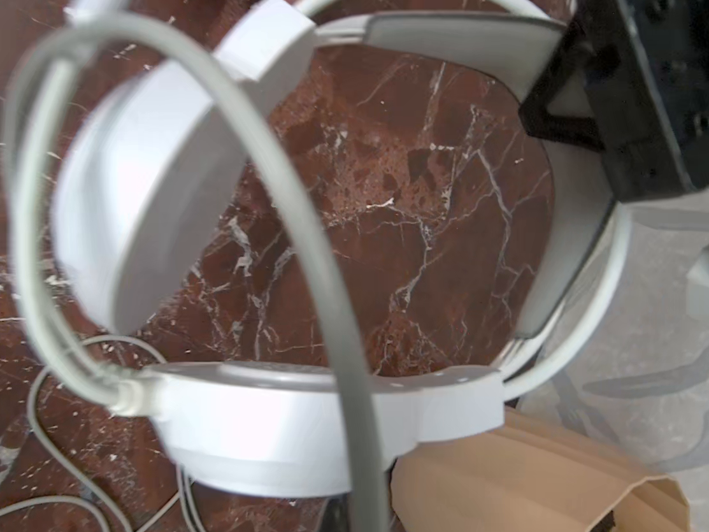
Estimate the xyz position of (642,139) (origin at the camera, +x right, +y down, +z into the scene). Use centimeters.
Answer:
(8.4, -3.5, 12.8)

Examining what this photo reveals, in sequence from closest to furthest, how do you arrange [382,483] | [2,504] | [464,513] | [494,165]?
[382,483] < [2,504] < [464,513] < [494,165]

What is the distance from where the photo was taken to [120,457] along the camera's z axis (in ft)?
0.985

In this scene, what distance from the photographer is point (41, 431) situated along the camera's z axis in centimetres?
27.3

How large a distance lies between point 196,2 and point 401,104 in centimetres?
16.8

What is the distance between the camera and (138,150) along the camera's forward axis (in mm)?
114

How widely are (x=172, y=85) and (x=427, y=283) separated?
0.323m

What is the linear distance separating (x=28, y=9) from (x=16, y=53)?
23 mm

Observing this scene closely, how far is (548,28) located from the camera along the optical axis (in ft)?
0.597

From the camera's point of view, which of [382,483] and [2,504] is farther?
[2,504]

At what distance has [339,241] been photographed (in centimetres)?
35.7

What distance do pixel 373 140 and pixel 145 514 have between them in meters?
0.322

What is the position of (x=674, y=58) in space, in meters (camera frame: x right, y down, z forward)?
(0.088, -0.053, 0.121)

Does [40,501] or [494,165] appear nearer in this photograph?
[40,501]

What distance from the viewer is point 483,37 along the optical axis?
18.6 centimetres

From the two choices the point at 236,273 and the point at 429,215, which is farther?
the point at 429,215

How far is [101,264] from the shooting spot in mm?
119

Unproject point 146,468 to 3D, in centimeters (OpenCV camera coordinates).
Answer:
(-15.3, 13.9, 31.1)

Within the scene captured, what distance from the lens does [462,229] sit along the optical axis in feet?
1.383

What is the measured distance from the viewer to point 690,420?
1.385 ft

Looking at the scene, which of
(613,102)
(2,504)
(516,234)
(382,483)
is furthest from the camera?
(516,234)

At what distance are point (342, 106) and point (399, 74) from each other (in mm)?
59

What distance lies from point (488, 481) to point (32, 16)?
16.18 inches
